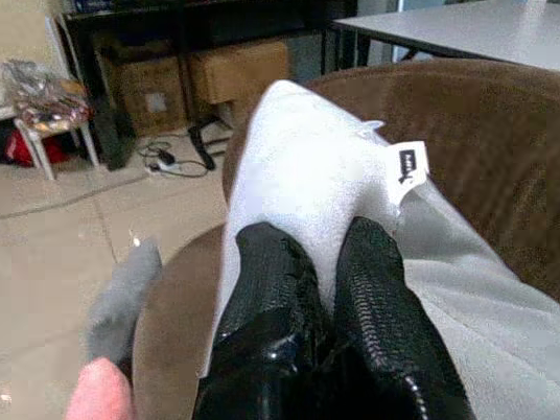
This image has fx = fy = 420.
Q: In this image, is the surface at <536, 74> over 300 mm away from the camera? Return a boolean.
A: True
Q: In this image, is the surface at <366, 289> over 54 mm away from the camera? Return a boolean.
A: True
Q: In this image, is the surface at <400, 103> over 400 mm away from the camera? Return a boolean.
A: True
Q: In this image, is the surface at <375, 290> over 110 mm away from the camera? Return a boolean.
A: False
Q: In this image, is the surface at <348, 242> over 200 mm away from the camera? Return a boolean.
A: False
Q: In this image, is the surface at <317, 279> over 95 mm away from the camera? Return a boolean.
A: False
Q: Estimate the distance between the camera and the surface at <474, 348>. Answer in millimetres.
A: Estimated at 110 mm.
